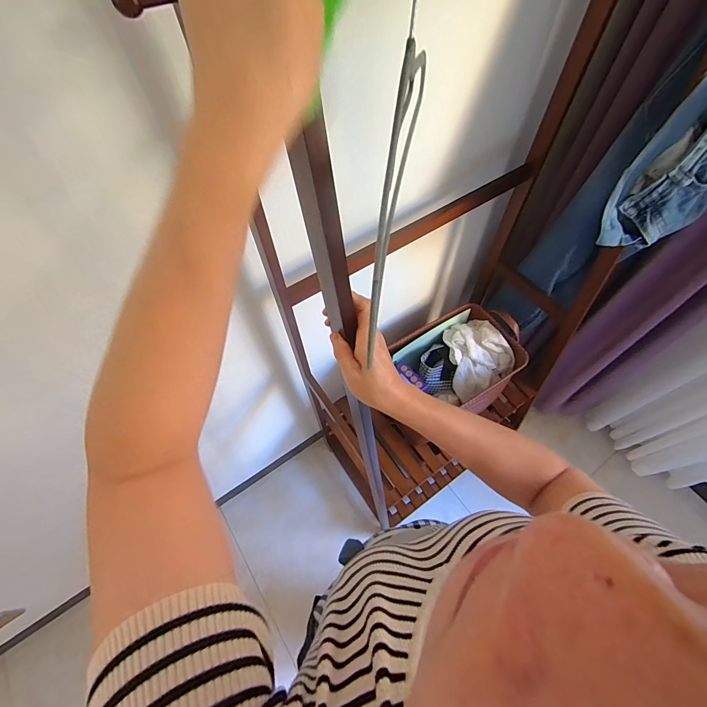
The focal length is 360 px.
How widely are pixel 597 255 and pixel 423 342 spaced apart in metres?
0.485

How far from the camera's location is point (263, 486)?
1421 millimetres

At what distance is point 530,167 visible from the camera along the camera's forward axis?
0.825 m

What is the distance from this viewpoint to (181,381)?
22.0 centimetres

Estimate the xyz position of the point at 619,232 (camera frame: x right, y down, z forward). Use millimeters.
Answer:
(487, -222, 651)

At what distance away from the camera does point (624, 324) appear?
102.7 centimetres

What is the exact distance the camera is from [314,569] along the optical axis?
131.1cm

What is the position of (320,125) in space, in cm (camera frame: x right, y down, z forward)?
(-2.2, -15.3, 24.2)

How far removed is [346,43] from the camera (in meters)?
0.490

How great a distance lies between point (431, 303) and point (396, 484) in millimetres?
586

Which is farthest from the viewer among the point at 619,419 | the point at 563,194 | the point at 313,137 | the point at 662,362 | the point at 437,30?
the point at 619,419

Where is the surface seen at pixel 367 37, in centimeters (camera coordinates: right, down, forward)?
(1.9, -42.4, 48.3)

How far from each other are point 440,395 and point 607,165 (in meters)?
0.663

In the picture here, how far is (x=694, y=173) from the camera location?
58.9 centimetres

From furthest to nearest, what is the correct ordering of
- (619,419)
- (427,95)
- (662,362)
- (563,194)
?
(619,419) > (662,362) > (563,194) > (427,95)

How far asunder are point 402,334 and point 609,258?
0.652 metres

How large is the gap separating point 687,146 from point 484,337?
1.987ft

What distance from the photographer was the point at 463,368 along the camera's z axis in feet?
3.529

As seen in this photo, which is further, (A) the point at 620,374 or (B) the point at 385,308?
(A) the point at 620,374

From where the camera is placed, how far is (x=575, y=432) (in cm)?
151.2

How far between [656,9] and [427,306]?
31.52 inches

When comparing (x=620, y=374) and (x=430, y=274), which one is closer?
(x=430, y=274)
